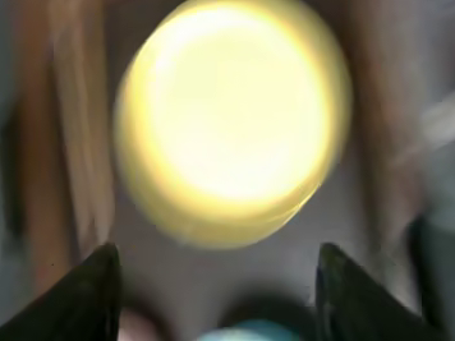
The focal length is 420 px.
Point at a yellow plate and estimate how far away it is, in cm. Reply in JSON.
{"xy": [233, 109], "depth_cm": 33.4}
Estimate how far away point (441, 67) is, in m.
0.26
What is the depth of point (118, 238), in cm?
39.9
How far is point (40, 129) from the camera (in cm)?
44.8
